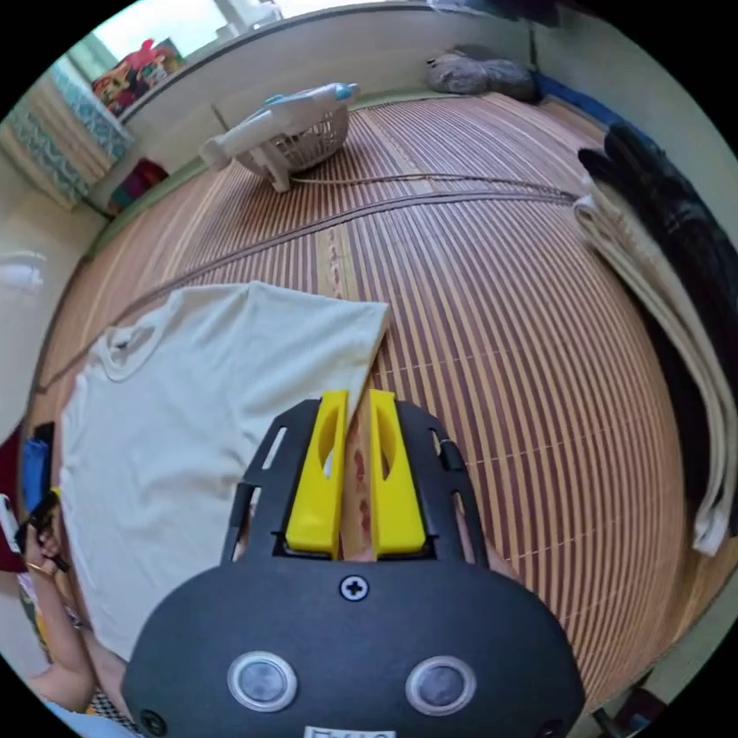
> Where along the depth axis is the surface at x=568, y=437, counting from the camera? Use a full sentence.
The surface at x=568, y=437 lies at roughly 180 mm from the camera.
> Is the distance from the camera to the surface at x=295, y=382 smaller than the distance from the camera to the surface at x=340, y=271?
Yes.
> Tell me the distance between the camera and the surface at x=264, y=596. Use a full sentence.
Along the camera's viewing axis, the surface at x=264, y=596 is 35 mm out.
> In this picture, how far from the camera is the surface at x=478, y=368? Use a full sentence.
The surface at x=478, y=368 sits 220 mm from the camera.
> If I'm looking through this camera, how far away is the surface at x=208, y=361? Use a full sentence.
In camera coordinates, the surface at x=208, y=361 has a depth of 277 mm.
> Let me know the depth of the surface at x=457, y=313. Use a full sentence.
From the lens, the surface at x=457, y=313 is about 245 mm away.
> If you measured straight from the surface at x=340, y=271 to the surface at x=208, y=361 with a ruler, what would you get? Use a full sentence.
The surface at x=208, y=361 lies at a distance from the surface at x=340, y=271 of about 199 mm.
